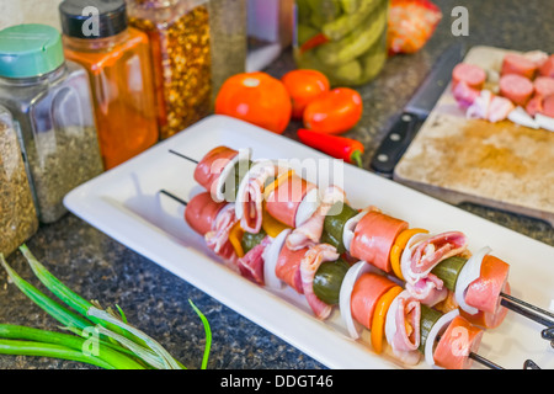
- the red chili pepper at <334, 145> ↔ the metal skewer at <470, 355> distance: 10.5 inches
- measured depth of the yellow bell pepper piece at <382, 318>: 23.1 inches
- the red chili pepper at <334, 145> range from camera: 31.1 inches
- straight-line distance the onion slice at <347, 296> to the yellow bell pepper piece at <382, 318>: 1.1 inches
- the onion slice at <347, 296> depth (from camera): 23.7 inches
